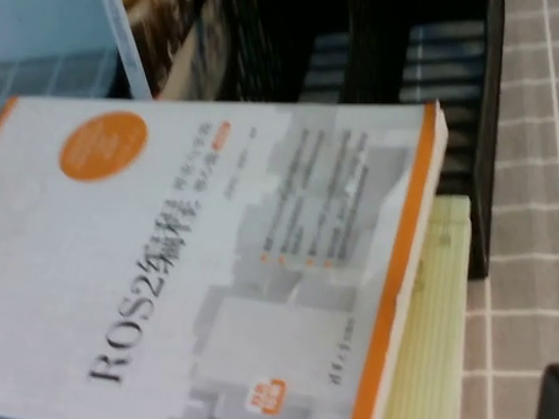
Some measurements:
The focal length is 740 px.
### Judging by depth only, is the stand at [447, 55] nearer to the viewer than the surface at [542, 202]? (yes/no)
no

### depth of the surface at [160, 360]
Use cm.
32.8

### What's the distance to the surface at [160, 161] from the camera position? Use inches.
15.8

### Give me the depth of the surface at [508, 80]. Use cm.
57.0

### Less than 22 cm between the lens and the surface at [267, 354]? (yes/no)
no

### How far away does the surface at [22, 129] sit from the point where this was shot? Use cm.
44.5

